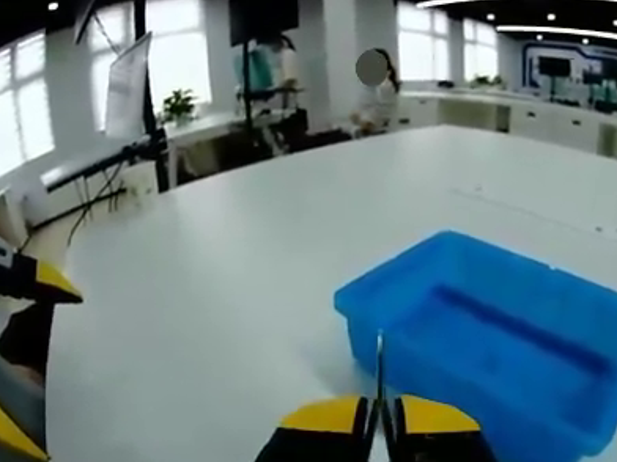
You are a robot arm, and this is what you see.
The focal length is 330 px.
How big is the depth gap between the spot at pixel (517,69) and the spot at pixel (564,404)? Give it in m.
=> 4.58
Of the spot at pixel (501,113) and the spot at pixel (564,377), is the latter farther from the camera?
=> Nope
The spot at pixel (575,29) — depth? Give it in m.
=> 3.60
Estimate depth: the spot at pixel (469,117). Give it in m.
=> 3.11
